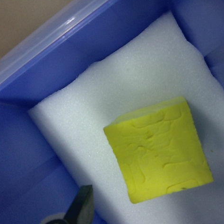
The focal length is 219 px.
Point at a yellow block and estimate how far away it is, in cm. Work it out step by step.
Pixel: (158, 151)
Opposite edges: (119, 164), (198, 138)
Span in the image = sqrt((198 - 119)^2 + (164 - 138)^2) = 83 px
Real span ≈ 5.9 cm
Distance = focal length * real span / span in the image = 219 * 5.9 / 83 = 15.6 cm
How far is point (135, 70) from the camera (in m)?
0.20
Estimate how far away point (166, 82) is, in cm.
20.0
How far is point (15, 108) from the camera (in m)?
0.21
